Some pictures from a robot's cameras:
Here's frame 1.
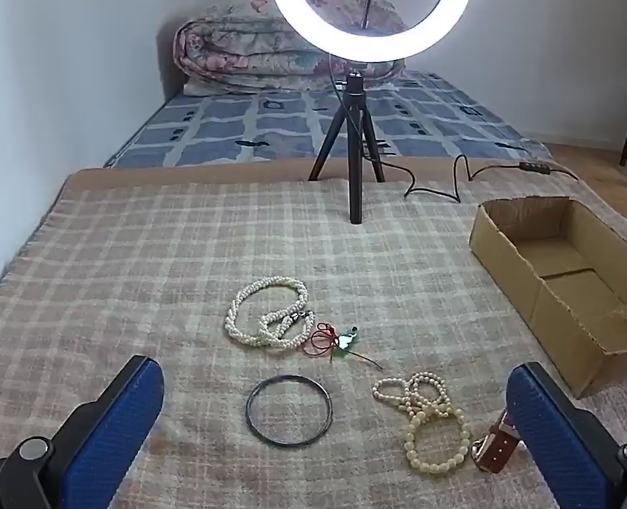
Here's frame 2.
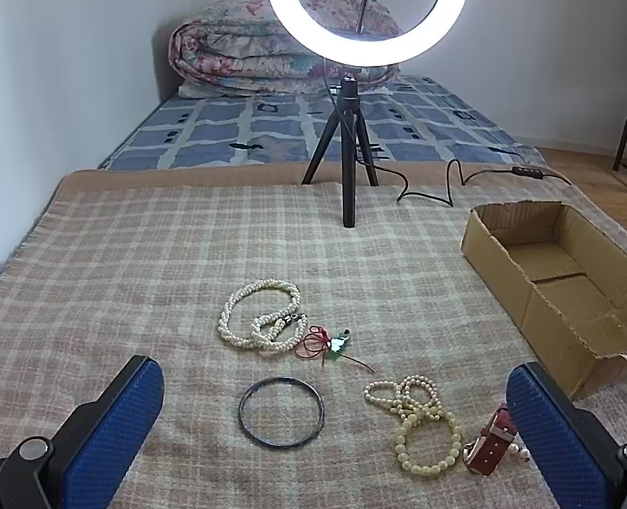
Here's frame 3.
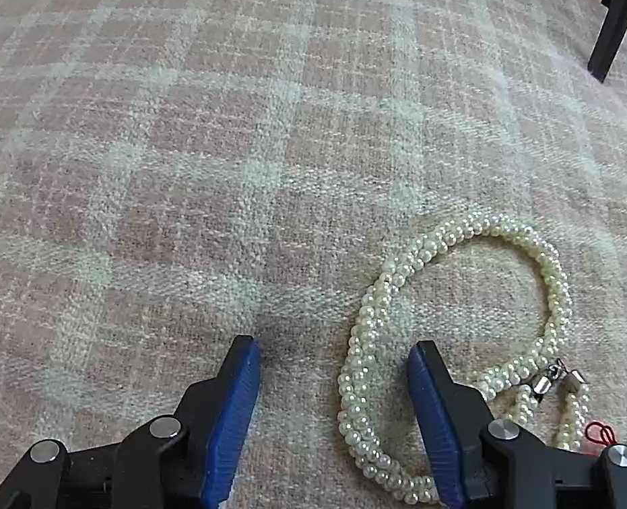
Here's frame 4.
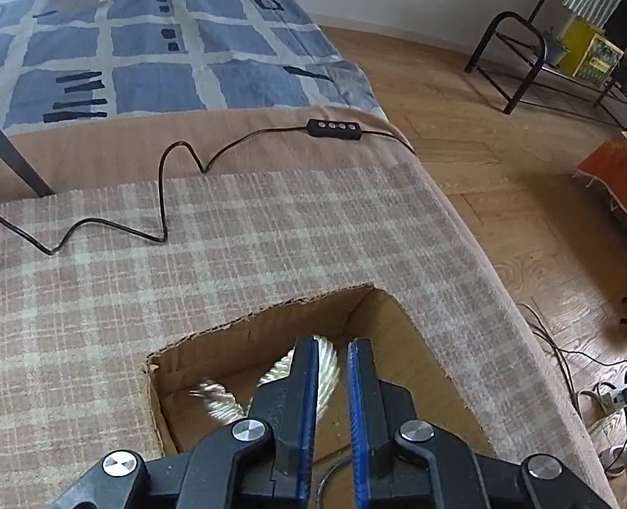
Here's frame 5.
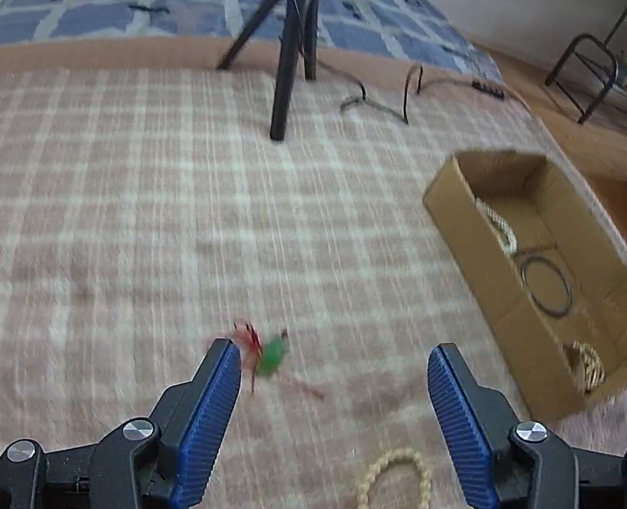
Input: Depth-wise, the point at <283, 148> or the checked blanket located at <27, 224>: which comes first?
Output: The checked blanket located at <27, 224> is closest.
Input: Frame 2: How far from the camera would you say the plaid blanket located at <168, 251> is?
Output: 50.2 centimeters.
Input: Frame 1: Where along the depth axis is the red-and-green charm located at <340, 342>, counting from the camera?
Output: 37.8 centimeters, roughly.
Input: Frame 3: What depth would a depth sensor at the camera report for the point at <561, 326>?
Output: Around 12.7 centimeters.
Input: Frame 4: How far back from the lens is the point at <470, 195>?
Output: Roughly 108.9 centimeters.
